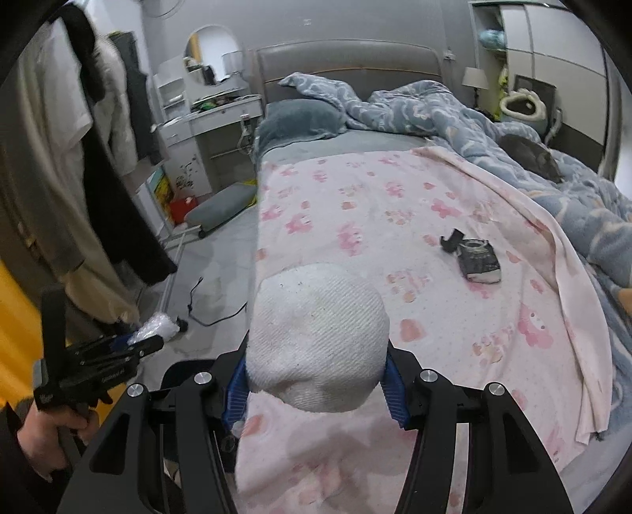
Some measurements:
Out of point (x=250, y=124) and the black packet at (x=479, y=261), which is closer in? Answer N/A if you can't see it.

It's the black packet at (x=479, y=261).

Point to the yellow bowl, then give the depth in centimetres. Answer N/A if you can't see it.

N/A

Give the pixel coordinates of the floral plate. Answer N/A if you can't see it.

N/A

